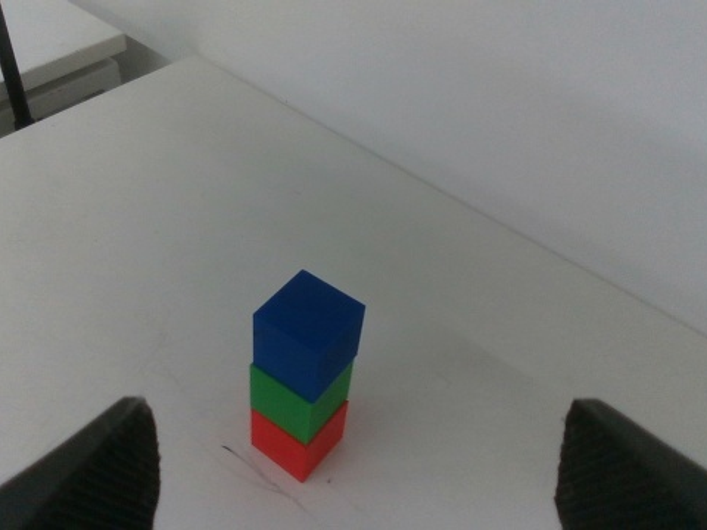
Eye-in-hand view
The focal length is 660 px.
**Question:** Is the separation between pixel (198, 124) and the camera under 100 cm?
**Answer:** Yep.

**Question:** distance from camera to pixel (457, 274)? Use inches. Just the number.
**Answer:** 25.8

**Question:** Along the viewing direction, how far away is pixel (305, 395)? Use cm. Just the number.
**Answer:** 41.1

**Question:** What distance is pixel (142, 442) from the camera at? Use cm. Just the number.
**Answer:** 10.4

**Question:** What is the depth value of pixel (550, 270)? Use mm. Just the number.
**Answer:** 677

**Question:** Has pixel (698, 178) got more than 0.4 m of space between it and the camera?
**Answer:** Yep.

